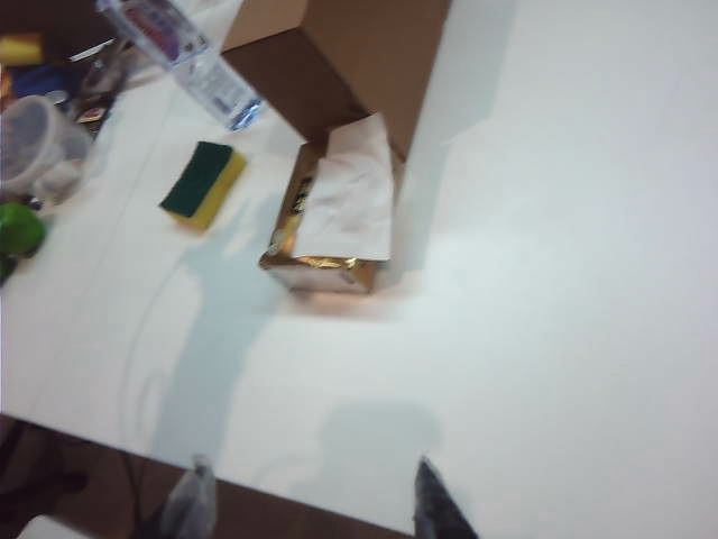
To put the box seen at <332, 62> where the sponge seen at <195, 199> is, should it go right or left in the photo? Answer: left
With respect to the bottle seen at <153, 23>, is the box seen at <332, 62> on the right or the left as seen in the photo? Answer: right
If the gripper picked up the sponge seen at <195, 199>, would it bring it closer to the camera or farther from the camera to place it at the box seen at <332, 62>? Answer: closer
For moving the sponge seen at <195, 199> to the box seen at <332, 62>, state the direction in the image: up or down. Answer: up
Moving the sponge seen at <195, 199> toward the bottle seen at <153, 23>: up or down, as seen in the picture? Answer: up
